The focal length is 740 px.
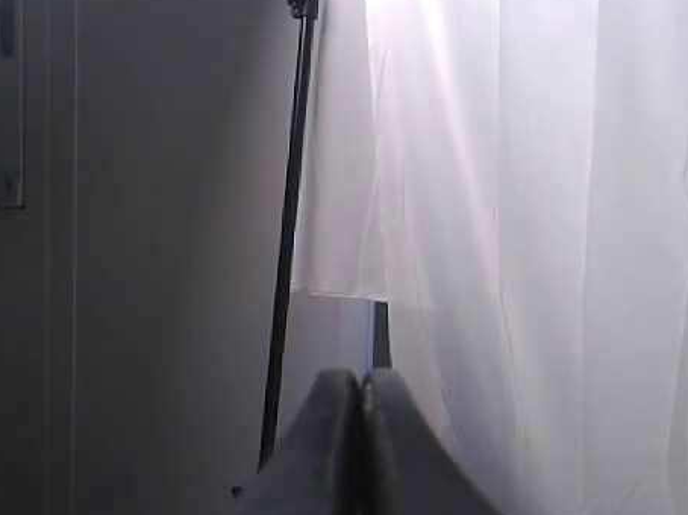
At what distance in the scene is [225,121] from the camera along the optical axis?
132.7cm

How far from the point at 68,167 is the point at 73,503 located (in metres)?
0.683

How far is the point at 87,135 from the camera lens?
1438mm

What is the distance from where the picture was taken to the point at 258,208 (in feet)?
4.337

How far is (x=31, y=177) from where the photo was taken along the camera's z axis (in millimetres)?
1494

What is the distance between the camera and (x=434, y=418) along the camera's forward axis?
1074 millimetres

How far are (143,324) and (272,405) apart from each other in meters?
0.528

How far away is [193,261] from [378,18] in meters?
0.604

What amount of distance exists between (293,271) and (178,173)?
0.442m

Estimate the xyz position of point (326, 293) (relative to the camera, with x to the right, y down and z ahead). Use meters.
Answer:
(-0.025, 0.052, 1.095)

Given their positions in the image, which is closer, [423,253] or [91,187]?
[423,253]

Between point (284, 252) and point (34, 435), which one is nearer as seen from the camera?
point (284, 252)

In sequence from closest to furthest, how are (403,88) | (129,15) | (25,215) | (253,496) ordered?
(253,496), (403,88), (129,15), (25,215)

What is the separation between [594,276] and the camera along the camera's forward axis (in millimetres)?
891

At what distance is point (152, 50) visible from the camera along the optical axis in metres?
1.363

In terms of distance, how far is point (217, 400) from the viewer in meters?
1.401

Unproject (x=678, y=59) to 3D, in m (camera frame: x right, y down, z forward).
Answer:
(0.372, -0.220, 0.823)

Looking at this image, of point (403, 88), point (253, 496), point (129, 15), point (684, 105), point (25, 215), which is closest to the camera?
point (253, 496)

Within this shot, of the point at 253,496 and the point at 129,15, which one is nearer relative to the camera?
the point at 253,496

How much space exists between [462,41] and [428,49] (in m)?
0.048

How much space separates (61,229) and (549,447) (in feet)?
3.334

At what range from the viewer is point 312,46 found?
1050 mm

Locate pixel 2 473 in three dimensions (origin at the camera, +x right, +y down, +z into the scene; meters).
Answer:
(-0.716, 0.451, 1.614)
